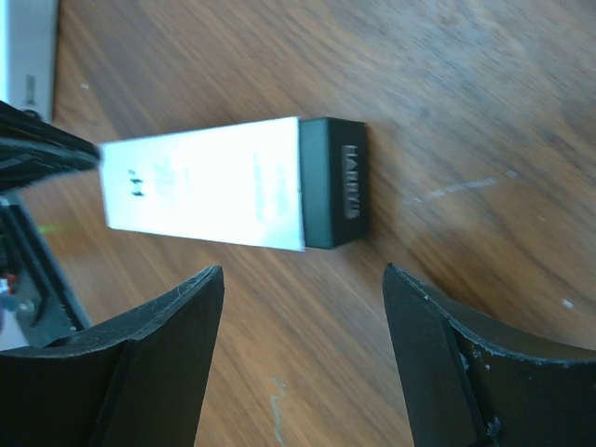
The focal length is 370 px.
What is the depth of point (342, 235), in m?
0.156
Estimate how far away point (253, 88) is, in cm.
20.0
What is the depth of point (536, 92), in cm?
12.9
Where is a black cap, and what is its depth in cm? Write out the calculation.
Pixel: (332, 182)
Edge pixels: (332, 117), (337, 246)
Size in pixels = sqrt((337 - 332)^2 + (246 - 117)^2) = 129 px
True size ≈ 5.2 cm
Depth = focal length * true size / size in pixels = 370 * 5.2 / 129 = 14.9 cm
